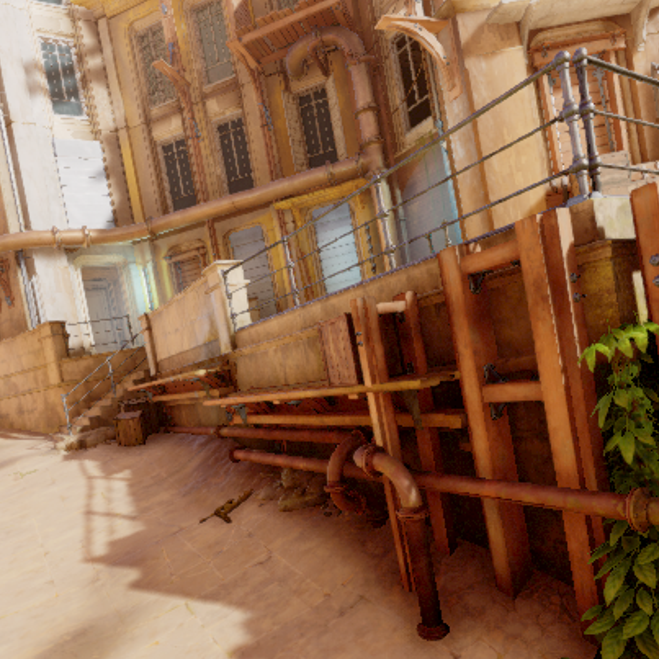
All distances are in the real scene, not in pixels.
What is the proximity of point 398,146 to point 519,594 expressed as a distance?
13.9 meters

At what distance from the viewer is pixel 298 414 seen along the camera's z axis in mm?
6427

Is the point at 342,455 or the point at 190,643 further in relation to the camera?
the point at 342,455

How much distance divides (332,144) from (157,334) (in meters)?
9.01

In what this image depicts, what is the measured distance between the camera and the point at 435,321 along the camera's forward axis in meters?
4.80

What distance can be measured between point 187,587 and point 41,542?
3.16 m

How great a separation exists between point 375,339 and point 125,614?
3798 millimetres

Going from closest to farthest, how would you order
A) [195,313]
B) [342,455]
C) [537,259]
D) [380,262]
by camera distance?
[537,259]
[342,455]
[195,313]
[380,262]

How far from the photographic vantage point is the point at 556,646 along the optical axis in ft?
11.5

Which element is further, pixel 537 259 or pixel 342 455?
pixel 342 455

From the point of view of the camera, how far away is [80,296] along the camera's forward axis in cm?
1761

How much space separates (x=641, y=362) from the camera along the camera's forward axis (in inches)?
133

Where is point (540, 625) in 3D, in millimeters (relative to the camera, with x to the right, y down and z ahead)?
(1529, 2165, 3691)

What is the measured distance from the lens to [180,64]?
17850 millimetres

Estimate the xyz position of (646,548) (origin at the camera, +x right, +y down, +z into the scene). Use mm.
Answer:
(1877, 1316, 3103)

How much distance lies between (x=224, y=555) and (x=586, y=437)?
4.13 m

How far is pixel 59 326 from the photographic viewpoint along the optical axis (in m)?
15.3

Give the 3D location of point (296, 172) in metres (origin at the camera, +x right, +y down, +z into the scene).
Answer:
(-1.11, -4.92, 17.39)

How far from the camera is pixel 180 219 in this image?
17123 millimetres

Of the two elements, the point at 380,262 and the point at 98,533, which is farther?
the point at 380,262

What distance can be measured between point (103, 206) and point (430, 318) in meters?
16.6

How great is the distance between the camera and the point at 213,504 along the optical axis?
727cm

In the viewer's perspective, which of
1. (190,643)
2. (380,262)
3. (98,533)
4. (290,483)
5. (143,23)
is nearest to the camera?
(190,643)
